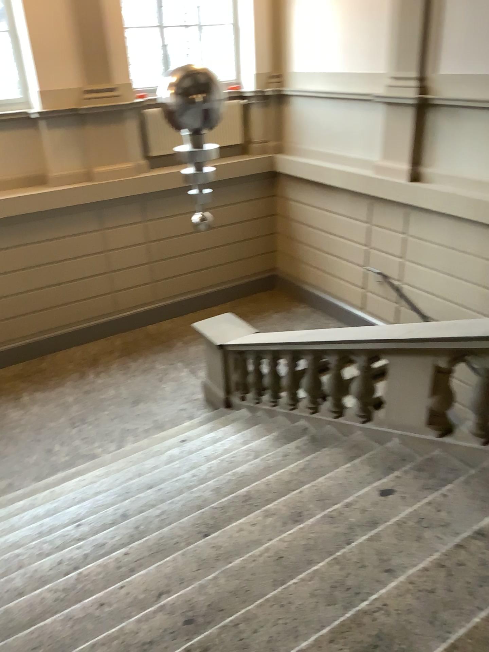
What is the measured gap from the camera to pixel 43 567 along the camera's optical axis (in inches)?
125

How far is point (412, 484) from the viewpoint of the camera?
118 inches

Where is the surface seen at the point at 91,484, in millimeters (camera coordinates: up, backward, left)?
(-1353, -4438, 1244)

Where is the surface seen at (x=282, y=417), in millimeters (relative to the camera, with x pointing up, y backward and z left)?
(-887, -4859, -353)

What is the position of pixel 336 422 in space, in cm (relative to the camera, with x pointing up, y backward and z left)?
(-81, -423, -73)

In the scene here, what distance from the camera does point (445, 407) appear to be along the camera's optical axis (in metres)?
3.27

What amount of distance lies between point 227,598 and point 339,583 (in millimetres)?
518

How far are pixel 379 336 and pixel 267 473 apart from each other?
1208 mm

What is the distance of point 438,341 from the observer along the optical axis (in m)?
3.10

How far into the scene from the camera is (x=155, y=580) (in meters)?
2.72

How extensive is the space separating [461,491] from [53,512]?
2.86 metres

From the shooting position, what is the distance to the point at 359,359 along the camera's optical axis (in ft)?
12.9

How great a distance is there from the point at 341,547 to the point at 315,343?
64.1 inches

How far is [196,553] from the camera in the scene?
9.52 ft

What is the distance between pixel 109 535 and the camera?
3.37 m

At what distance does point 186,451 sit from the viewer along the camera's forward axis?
15.3 ft

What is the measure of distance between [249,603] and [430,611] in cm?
75
